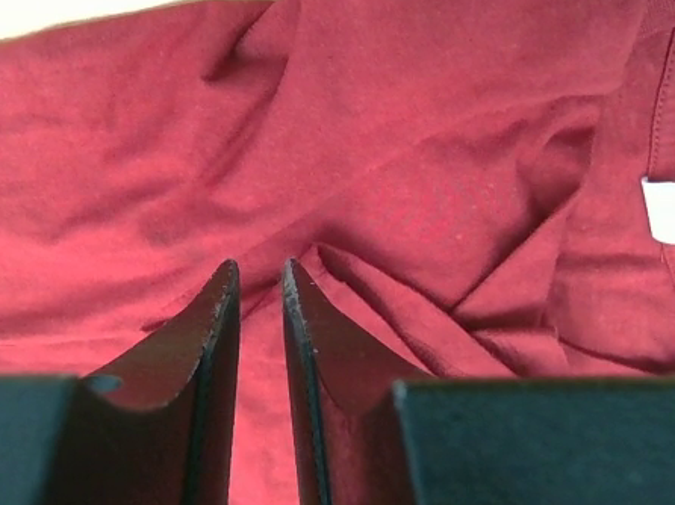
Query: Stitching this image onto the right end of a panorama, would the small white label at (x=671, y=201) sit nearer the stitch line than the far edge?
Result: no
Query: Scanning sideways across the image, starting from which edge, right or left, would the small white label at (x=671, y=201) turn up later?
Result: left
